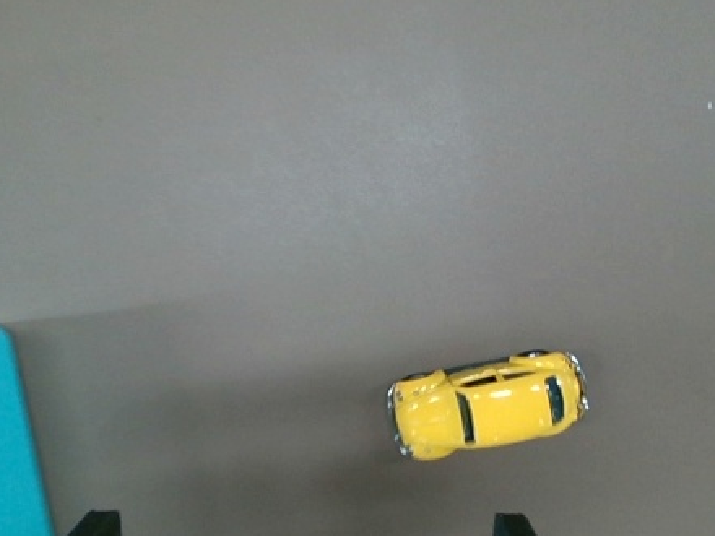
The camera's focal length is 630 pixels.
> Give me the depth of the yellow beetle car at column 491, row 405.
13.2 inches
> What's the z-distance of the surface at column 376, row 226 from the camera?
14.5 inches
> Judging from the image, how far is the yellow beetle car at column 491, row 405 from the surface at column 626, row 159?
6.4 inches
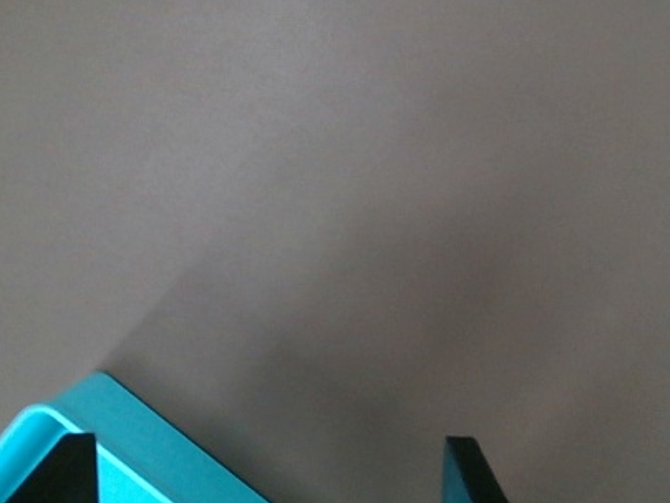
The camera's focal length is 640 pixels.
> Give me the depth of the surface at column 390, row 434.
18.6 inches
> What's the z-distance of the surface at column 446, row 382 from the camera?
18.5 inches
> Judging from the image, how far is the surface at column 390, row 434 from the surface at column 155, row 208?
9.1 inches
